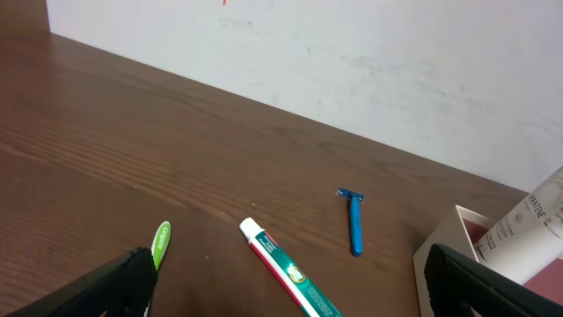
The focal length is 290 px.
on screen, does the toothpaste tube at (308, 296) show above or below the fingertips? In the picture, the toothpaste tube at (308, 296) is below the fingertips.
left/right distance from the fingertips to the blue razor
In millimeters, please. For the blue razor: 100 mm right.
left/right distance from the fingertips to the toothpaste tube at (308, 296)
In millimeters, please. For the toothpaste tube at (308, 296): 22 mm right.
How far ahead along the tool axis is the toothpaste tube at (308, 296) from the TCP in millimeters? 104 mm or so.
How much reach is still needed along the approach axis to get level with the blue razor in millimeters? Still 259 mm.
